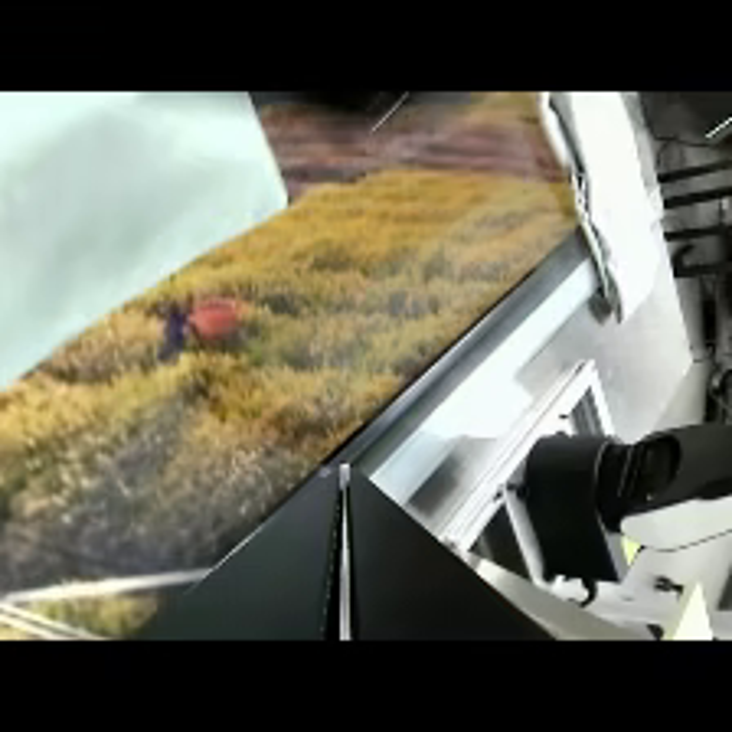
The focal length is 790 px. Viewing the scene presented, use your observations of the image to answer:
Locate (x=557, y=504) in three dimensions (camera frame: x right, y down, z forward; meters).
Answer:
(0.198, 0.116, 0.721)

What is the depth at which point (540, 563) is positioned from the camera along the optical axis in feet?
2.497

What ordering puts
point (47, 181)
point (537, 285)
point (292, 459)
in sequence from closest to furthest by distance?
point (47, 181) < point (292, 459) < point (537, 285)

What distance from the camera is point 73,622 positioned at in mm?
431

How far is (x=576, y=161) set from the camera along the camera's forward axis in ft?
2.869

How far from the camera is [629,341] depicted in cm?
100.8

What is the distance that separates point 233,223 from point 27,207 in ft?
0.482

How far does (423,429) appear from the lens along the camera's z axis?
662 millimetres

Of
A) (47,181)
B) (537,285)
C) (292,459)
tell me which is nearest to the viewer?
(47,181)

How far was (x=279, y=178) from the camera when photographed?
54.7 centimetres

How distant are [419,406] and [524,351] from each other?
0.180 meters

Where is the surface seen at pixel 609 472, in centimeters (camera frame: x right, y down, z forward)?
(23.9, 8.3, 69.8)

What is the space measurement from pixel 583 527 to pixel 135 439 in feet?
1.421

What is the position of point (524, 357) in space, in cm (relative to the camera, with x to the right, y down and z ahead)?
(18.6, -2.1, 79.6)

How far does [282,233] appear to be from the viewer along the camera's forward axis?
0.560 meters

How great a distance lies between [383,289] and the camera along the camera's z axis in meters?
0.646

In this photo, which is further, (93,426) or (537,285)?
(537,285)

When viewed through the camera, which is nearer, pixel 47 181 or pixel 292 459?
pixel 47 181

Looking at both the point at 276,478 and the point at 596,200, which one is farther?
the point at 596,200

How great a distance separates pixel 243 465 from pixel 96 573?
0.405ft

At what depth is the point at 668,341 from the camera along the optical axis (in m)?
1.119

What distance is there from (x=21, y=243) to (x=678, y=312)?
1000 millimetres

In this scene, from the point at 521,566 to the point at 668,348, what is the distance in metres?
0.526
